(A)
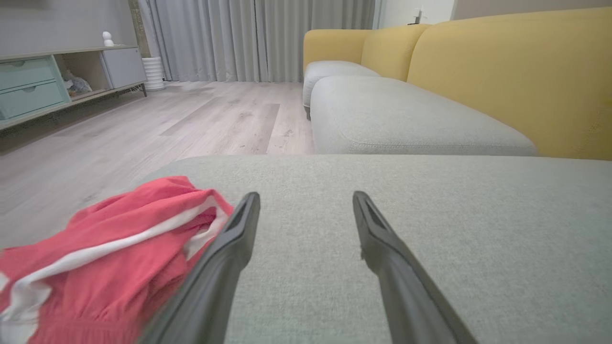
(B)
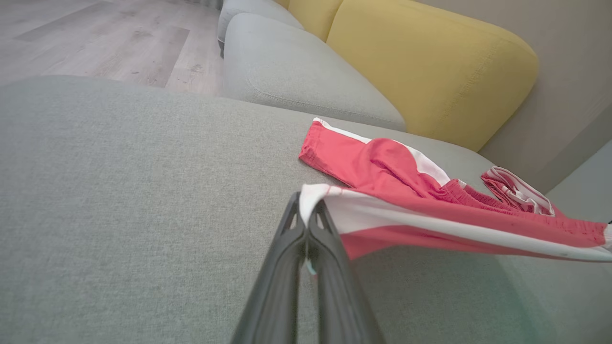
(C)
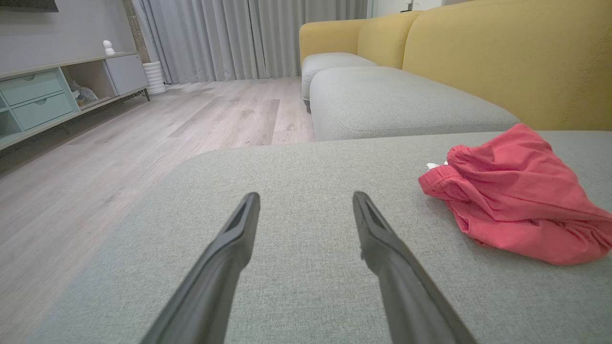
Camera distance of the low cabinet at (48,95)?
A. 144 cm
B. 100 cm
A
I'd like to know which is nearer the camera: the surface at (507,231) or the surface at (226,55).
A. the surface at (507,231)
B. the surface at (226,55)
A
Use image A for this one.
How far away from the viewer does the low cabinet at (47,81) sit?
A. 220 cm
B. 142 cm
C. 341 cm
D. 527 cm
B
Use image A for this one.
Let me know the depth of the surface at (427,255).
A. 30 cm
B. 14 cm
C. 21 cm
C
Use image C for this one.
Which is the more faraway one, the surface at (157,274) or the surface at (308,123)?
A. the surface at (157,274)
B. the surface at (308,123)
B
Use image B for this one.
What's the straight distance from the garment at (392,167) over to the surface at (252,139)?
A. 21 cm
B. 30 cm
A
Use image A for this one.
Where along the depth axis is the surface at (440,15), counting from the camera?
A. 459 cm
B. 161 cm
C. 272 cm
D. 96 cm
B
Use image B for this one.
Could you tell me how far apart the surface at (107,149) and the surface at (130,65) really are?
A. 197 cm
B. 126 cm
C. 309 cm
B
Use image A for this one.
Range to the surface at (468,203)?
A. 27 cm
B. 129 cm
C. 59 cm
A
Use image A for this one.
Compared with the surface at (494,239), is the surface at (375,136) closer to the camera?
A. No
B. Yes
A
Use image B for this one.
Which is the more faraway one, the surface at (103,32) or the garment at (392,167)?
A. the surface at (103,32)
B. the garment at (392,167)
A
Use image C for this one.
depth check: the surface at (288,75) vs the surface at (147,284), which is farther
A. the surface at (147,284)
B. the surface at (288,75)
B
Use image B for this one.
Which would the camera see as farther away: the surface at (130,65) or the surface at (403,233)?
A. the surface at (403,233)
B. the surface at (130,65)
B
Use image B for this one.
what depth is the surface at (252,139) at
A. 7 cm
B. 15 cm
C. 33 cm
C
